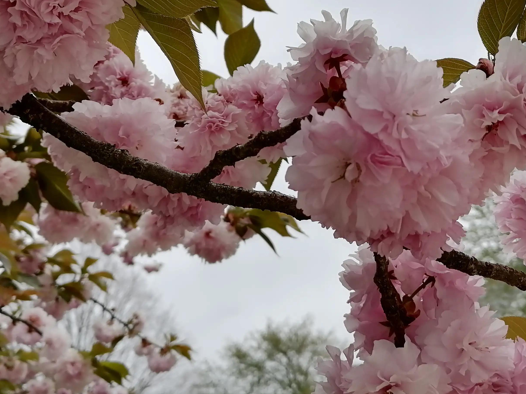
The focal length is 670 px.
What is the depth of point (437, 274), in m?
0.303
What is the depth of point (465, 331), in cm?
27.6
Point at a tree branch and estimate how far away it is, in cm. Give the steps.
Location: (145, 167)
Endpoints: (7, 109), (306, 219)
Size in the image = sqrt((306 - 7)^2 + (219 - 109)^2) = 319 px
Physical size: about 15.3 cm
Depth = focal length * physical size / size in the image = 670 * 15.3 / 319 = 32.1 cm
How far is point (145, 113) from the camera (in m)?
0.362
